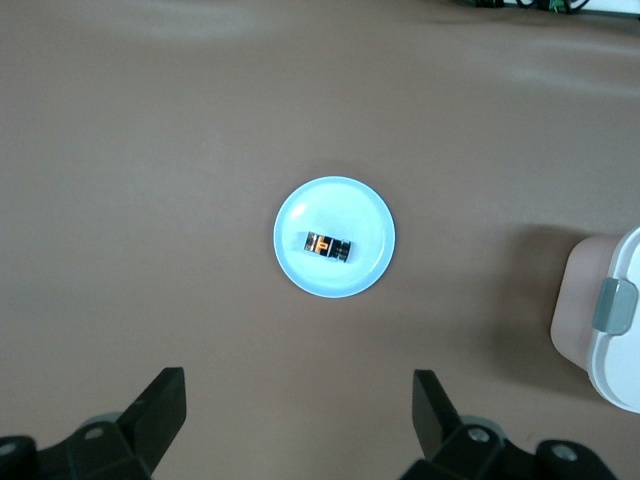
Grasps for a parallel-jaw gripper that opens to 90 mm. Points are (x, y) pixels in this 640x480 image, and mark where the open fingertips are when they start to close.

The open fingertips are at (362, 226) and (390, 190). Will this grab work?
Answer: Yes

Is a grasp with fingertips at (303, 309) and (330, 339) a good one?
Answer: No

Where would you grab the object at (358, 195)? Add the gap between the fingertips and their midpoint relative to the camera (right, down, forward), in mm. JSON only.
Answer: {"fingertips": [[366, 220], [392, 207]], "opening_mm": 45, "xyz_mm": [88, -48, 607]}

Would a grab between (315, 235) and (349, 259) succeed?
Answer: No

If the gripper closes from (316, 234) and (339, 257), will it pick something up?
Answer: No

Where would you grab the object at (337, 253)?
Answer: [[323, 261], [332, 230]]

